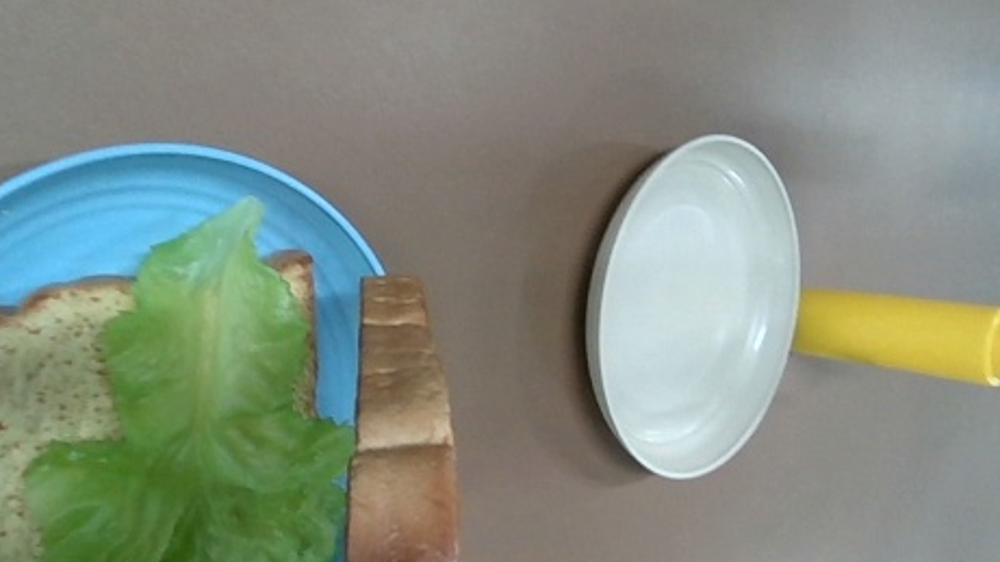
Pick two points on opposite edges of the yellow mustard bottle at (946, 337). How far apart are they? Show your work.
Actual size ≈ 4.6 cm
Edges: (941, 376), (952, 303)
Size in the image = √((952 - 941)² + (376 - 303)²) = 74 px
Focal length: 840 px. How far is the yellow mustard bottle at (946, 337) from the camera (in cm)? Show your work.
Depth = focal length · actual size / size in the image = 840 · 4.6 / 74 = 52.2 cm
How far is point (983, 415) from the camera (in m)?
0.910
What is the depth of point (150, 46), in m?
0.287
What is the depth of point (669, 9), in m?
0.464
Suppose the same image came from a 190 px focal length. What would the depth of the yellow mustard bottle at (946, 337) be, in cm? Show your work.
Depth = focal length · actual size / size in the image = 190 · 4.6 / 74 = 11.8 cm
